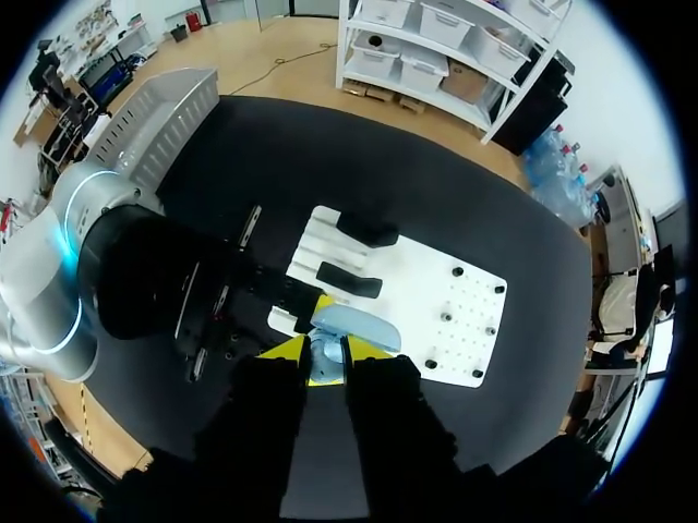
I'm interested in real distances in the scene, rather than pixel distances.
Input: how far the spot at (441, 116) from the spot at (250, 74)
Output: Around 154.7 cm.
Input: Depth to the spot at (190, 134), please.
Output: Around 30.6 cm.
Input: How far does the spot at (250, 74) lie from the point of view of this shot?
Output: Around 137.8 cm.
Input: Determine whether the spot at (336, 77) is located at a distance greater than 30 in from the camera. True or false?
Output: True.
